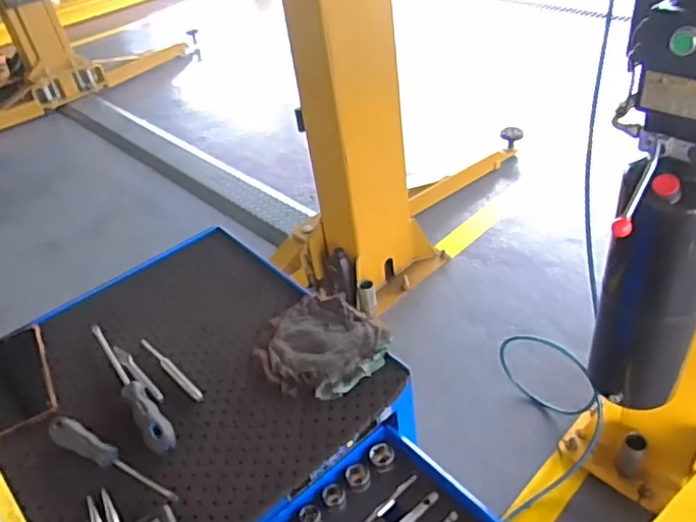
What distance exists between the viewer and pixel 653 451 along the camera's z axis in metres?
1.428

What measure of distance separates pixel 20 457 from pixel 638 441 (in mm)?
1345

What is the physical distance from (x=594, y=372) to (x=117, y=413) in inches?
36.48

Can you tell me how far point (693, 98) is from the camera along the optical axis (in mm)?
737

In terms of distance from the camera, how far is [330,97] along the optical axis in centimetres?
169.1

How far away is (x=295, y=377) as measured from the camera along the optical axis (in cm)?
72.5

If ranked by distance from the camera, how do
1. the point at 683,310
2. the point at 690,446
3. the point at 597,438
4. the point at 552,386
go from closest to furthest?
the point at 683,310, the point at 690,446, the point at 597,438, the point at 552,386

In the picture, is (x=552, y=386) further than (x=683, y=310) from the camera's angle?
Yes

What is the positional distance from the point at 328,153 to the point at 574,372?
1008mm

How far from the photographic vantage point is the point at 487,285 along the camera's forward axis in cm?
202.8

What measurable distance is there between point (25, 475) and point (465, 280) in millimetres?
1610

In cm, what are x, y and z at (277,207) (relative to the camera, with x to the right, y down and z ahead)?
(-30.5, -23.6, 260.9)

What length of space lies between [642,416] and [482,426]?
0.517 meters

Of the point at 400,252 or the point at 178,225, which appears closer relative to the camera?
the point at 400,252

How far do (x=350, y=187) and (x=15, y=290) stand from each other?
1496mm

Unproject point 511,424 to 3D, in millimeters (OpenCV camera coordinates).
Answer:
(486, 488, 1753)

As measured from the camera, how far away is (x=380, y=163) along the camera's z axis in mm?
1938

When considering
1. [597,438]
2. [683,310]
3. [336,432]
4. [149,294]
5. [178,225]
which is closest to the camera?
[336,432]

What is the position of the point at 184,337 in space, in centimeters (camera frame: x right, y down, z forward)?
(-21.9, 10.3, 81.3)

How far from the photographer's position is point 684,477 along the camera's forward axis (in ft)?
4.626

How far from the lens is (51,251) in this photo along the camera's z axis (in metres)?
2.602

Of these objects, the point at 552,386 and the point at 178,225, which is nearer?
the point at 552,386

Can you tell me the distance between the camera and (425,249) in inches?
88.67
